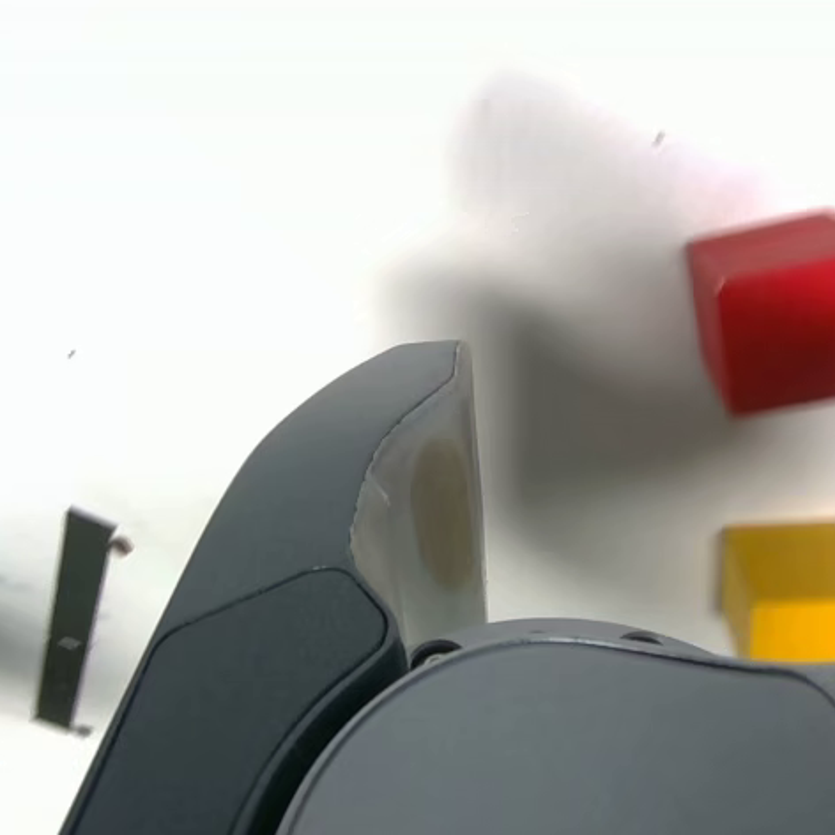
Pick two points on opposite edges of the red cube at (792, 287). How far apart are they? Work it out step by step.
True size ≈ 5.2 cm
Edges: (781, 219), (812, 401)
Size in the image = √((812 − 781)² + (401 − 219)²) = 185 px
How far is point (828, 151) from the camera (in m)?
0.19
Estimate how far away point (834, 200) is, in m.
0.19
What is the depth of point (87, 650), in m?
0.32
